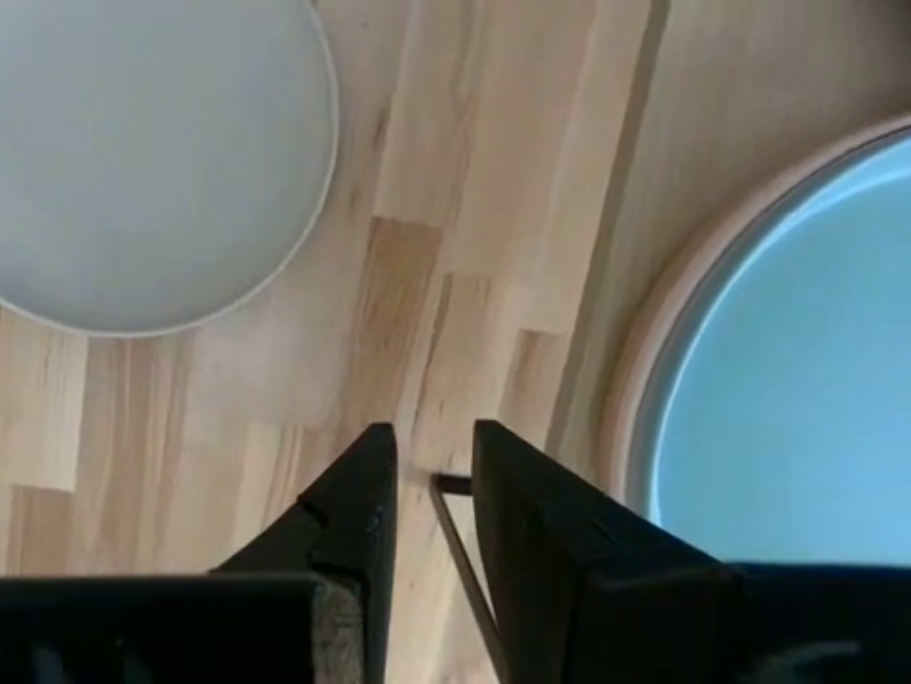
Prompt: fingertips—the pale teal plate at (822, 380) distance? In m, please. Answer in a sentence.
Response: The pale teal plate at (822, 380) is located 0.141 m from the end effector's fingertips.

